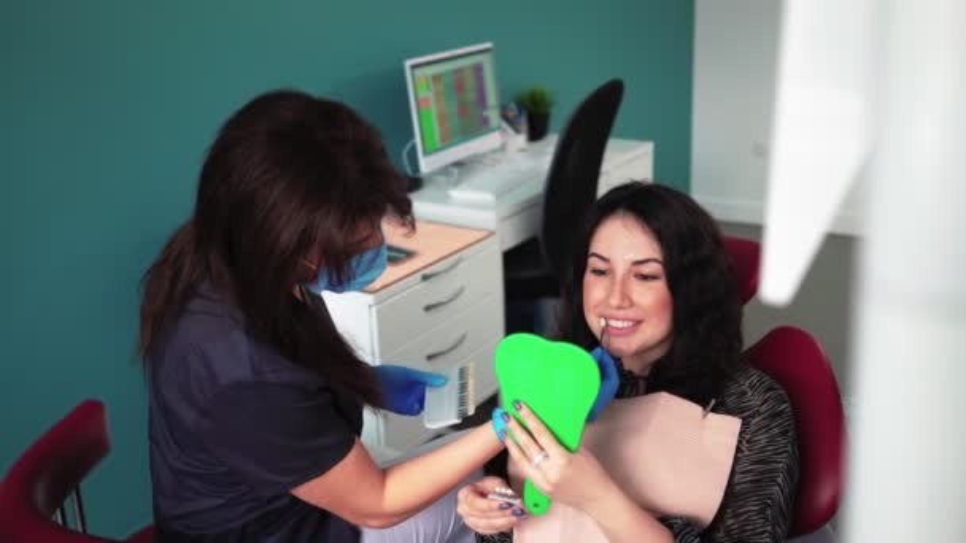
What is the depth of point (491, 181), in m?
3.100
